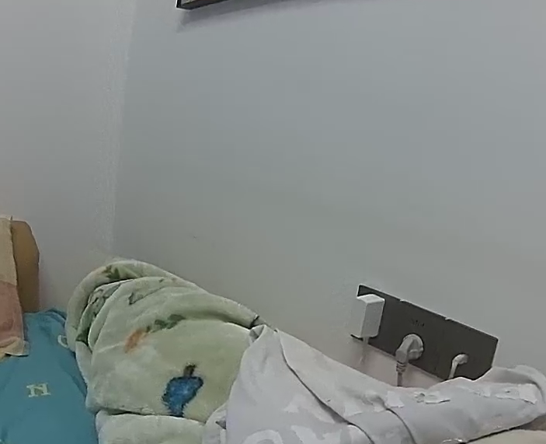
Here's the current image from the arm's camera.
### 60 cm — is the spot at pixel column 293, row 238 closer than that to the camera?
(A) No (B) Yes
(A) No

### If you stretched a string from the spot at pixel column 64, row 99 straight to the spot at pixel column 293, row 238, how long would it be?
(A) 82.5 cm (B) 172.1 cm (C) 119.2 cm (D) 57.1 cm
(A) 82.5 cm

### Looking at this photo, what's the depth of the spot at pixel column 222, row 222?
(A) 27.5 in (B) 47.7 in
(B) 47.7 in

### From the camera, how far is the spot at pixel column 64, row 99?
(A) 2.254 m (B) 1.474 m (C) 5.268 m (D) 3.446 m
(B) 1.474 m

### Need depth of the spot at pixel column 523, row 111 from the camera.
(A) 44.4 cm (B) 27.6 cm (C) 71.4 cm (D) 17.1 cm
(C) 71.4 cm

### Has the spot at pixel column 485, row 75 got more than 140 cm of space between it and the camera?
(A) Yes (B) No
(B) No

